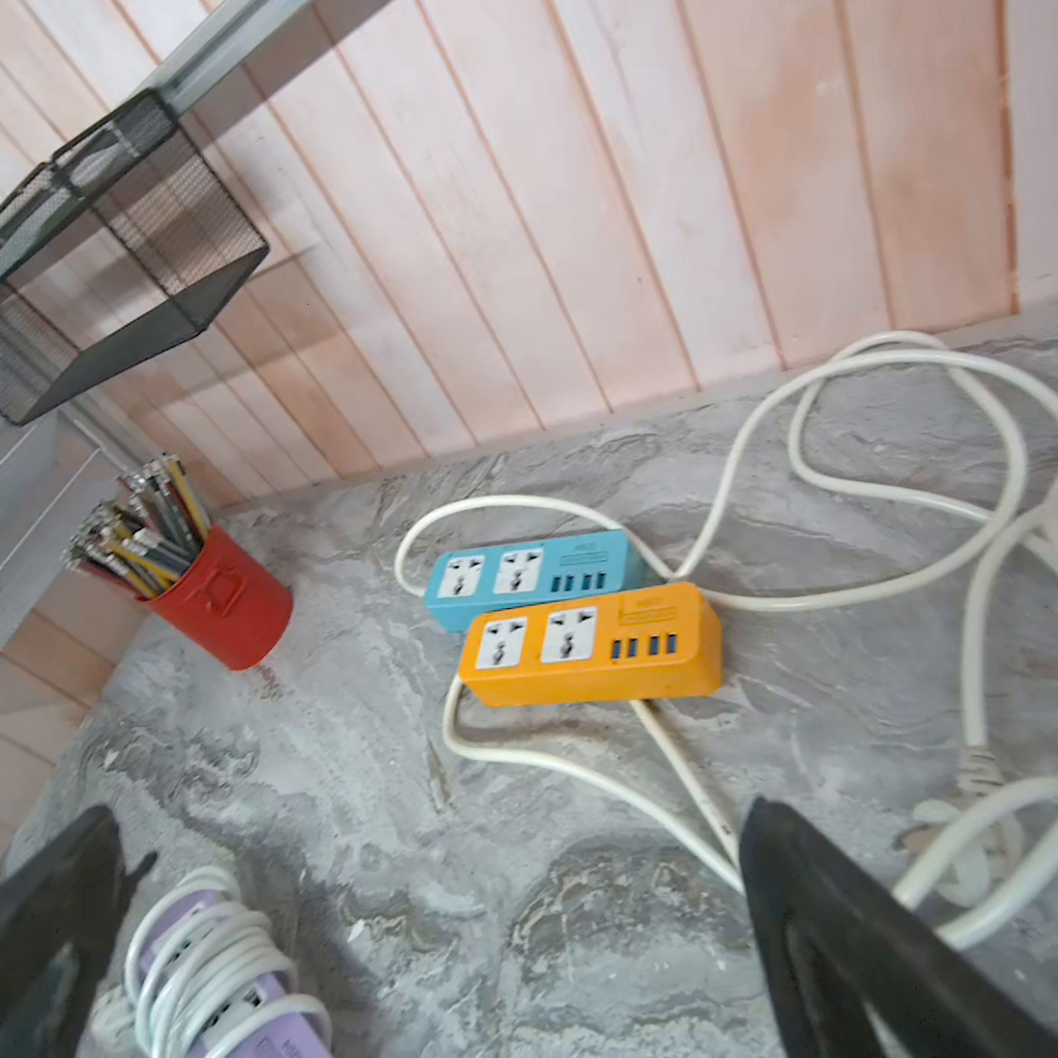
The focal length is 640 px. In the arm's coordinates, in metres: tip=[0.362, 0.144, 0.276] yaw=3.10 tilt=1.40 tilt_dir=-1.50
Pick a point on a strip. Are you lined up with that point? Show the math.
Strip: pixel (207, 984)
Spot straight below the gripper: below the picture
Error right in the picture ~ -0.276 m
Error up in the picture ~ 0.071 m
Picture right, in the arm's axes = (cos(yaw), sin(yaw)) = (cos(3.10), sin(3.10)) = (-0.999, 0.042)
Picture up, in the arm's axes = (-sin(yaw), cos(yaw)) = (-0.042, -0.999)
Move = error right * picture right + error up * picture up = -0.276 * (-0.999, 0.042) + 0.071 * (-0.042, -0.999) = (0.273, -0.083) m
New position = tip + move = (0.362, 0.144) + (0.273, -0.083) = (0.635, 0.061) m
Length of the move = sqrt(0.273**2 + (-0.083)**2) = 0.285 m
Lined up (within 0.02 m)? 0.285 >= 0.02, so no
